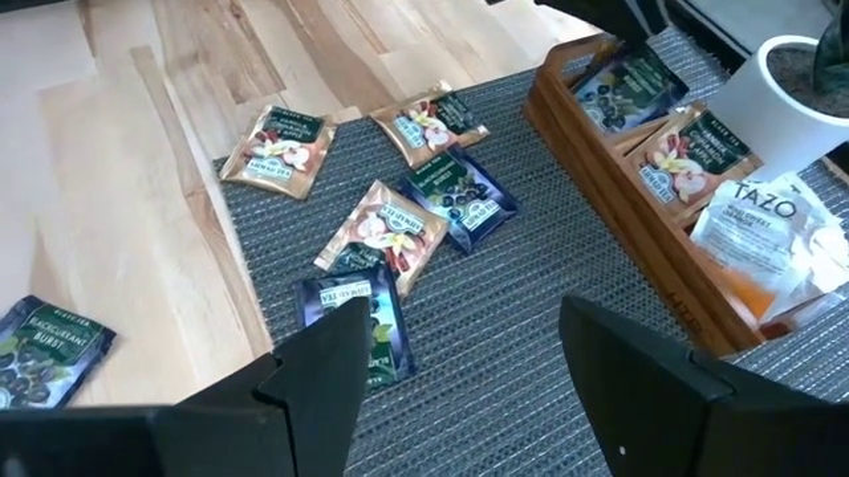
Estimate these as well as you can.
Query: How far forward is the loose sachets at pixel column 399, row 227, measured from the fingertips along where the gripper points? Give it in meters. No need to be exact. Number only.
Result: 0.19
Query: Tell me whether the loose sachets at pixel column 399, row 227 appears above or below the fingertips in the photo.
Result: above
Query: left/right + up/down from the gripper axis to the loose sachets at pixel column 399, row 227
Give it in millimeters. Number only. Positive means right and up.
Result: -33, -42
